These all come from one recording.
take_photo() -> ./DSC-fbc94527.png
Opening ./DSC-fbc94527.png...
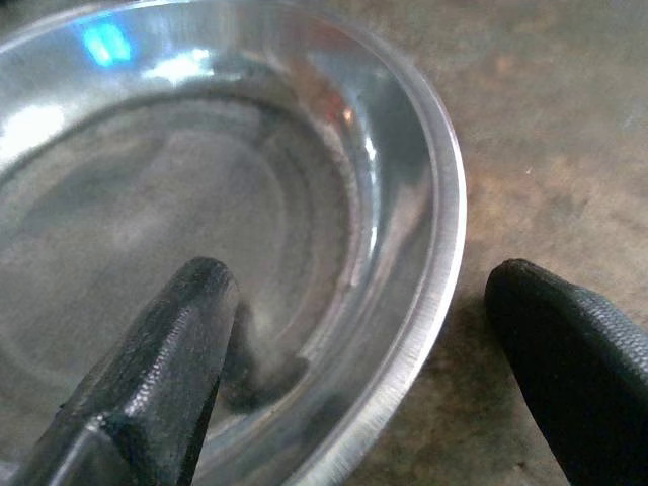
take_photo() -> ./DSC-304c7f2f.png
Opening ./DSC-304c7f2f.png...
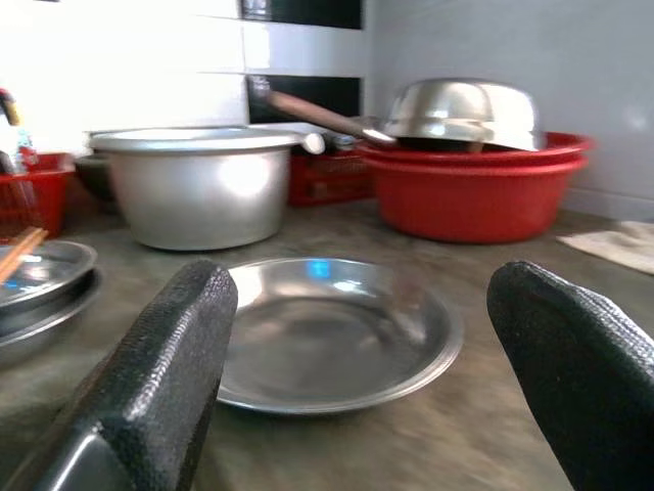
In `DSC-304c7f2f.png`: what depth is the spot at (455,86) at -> Estimated at 47.9 centimetres.
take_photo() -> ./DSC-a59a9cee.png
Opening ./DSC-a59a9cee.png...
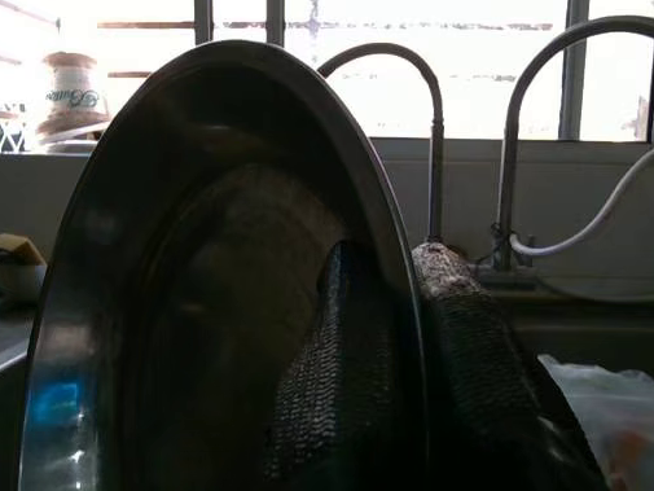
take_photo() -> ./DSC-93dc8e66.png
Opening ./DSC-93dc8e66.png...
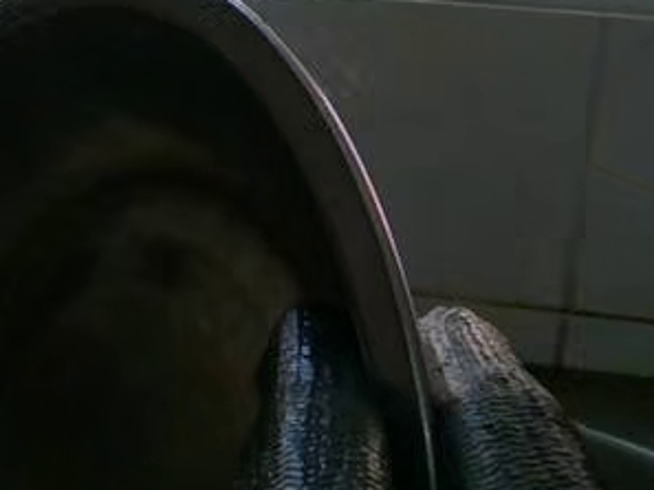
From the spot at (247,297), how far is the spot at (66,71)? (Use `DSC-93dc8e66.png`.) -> My estimate is 5.2 centimetres.
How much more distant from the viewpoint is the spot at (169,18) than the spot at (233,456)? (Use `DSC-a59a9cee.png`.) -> About 66.8 centimetres.
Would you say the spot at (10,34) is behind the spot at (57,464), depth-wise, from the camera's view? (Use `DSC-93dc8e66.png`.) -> no
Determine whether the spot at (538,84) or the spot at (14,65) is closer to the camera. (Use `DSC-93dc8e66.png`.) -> The spot at (14,65) is closer to the camera.
